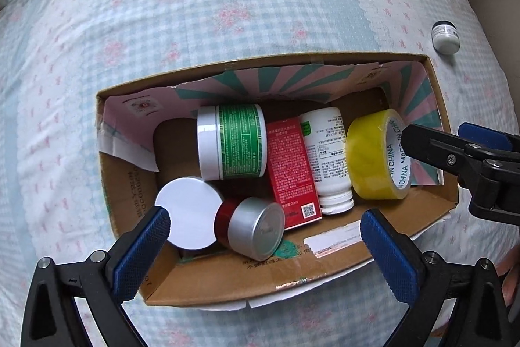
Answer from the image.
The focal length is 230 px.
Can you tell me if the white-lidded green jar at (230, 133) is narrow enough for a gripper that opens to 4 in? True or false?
true
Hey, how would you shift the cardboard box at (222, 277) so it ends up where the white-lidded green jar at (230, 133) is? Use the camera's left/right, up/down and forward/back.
right: 0.3 in; up: 4.8 in; forward: 0.5 in
